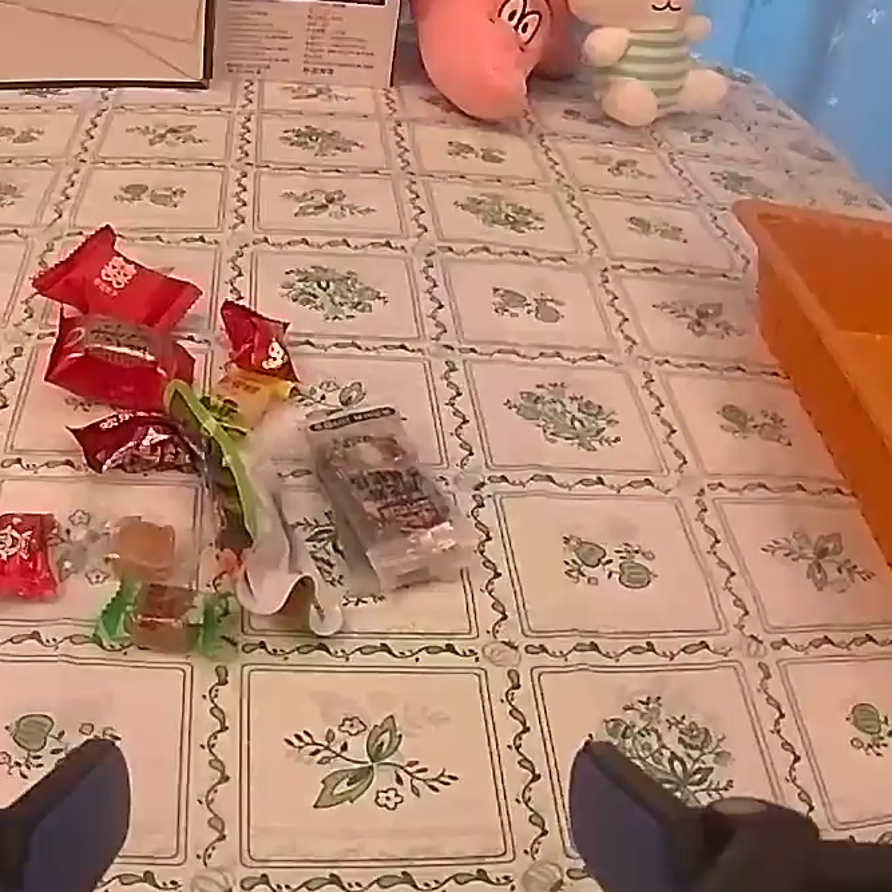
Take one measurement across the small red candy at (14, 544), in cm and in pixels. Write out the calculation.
True size ≈ 3.2 cm
Opposite edges: (14, 512), (14, 598)
Size in the image = 598 − 512 = 86 px
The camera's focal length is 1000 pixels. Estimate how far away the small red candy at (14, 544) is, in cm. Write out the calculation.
Distance = focal length × true size ÷ size in the image = 1000 × 3.2 ÷ 86 = 37.2 cm
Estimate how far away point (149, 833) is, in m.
0.297
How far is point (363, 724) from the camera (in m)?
0.333
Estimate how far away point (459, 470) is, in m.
0.426
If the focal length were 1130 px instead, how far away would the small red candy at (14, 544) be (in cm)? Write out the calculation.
Distance = focal length × true size ÷ size in the image = 1130 × 3.2 ÷ 86 = 42.0 cm
